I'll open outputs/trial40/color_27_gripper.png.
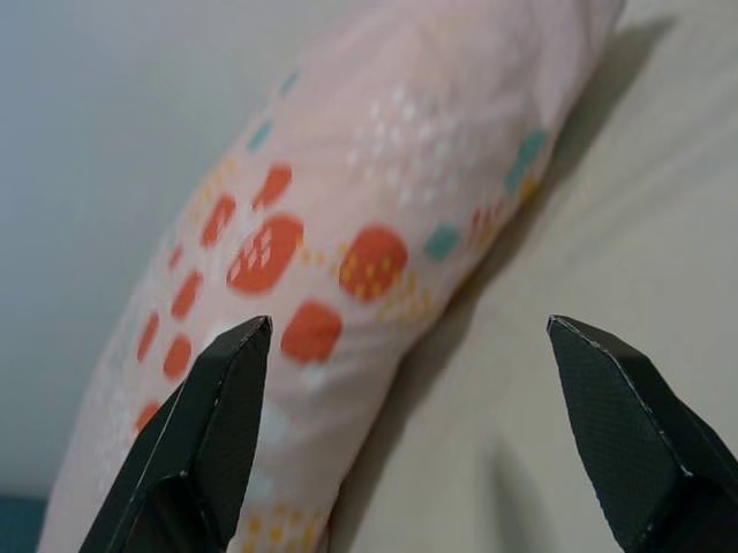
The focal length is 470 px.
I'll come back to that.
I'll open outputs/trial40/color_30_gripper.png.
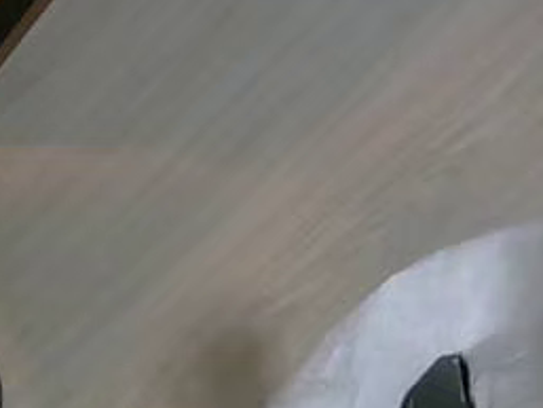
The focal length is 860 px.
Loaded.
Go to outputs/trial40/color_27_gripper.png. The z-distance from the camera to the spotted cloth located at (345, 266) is 223 mm.
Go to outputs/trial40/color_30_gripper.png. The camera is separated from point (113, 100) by 975 mm.
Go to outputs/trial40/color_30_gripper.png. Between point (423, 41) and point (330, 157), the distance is 136 mm.
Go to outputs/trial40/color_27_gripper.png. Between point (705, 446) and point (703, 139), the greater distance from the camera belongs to point (703, 139).
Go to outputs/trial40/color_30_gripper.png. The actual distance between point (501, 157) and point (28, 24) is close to 650 mm.
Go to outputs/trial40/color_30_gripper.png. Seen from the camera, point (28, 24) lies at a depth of 1116 mm.
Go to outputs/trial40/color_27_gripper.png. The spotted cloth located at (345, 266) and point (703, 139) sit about 168 mm from each other.
